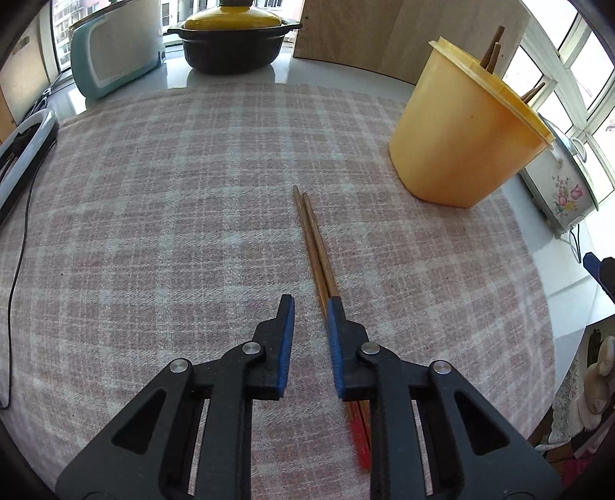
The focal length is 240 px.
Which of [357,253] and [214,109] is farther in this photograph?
[214,109]

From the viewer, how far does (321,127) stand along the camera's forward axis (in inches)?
9.12

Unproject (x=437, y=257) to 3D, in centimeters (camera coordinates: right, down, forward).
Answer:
(11.6, 1.3, 18.9)

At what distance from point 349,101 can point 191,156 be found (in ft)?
0.70

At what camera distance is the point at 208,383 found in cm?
6.3

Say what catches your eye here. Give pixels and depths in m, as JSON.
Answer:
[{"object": "yellow utensil tub", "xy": [457, 135], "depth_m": 0.141}]

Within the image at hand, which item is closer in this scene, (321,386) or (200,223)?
(321,386)

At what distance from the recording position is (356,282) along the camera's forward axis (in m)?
0.16

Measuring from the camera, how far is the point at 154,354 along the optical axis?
0.365 ft

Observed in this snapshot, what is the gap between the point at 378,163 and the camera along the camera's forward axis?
226mm

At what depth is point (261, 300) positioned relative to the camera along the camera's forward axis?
143mm

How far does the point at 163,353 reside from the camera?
0.11m

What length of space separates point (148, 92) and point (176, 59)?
141 mm

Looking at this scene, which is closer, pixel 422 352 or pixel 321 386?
pixel 321 386

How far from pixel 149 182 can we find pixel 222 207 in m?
0.07

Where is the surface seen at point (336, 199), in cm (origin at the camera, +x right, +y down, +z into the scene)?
(2.3, -3.6, 19.1)

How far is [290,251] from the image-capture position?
16.2 centimetres

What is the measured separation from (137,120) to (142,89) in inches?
3.75
